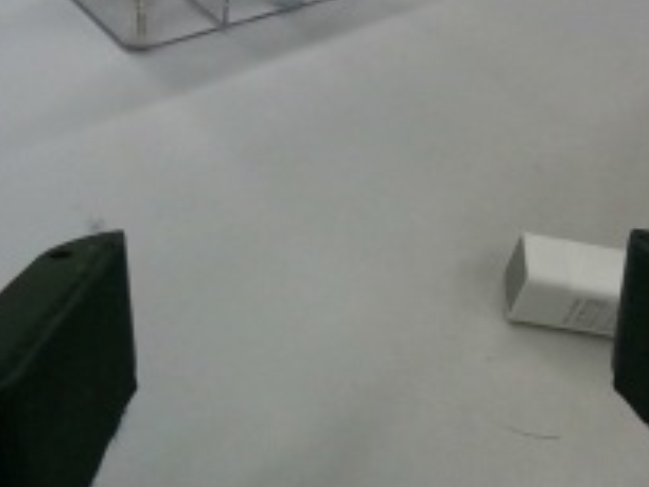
[INFO] camera-to-pixel (208, 338) distance: 17.9 cm
[INFO] lens-to-pixel (364, 62) distance: 28.4 cm
[INFO] pixel (326, 278) distance from viewpoint: 20.0 cm
[INFO] range pixel (33, 396) to pixel (364, 62): 23.8 cm
[INFO] pixel (520, 81) camera depth: 29.4 cm
